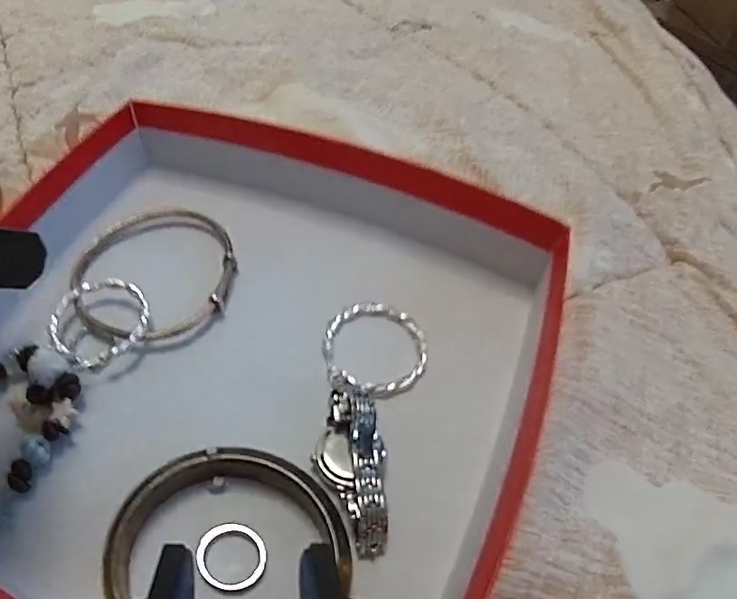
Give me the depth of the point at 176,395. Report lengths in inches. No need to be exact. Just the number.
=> 7
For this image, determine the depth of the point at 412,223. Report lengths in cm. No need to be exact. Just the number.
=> 24
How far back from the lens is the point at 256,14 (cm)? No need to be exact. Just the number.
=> 42
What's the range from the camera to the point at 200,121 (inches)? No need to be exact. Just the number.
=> 9
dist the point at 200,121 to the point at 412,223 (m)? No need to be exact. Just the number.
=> 0.10
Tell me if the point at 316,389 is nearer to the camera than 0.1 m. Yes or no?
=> No
